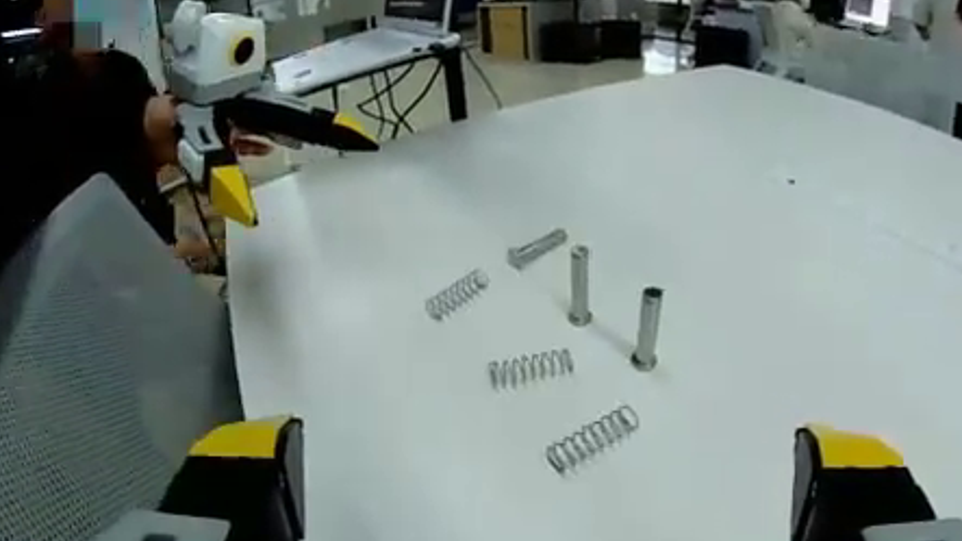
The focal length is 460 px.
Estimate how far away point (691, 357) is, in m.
0.283
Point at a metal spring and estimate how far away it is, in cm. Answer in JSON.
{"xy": [619, 422], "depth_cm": 24.4}
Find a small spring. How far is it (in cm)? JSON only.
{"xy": [513, 372], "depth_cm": 28.3}
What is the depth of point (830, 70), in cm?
97.9
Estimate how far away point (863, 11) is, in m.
2.382
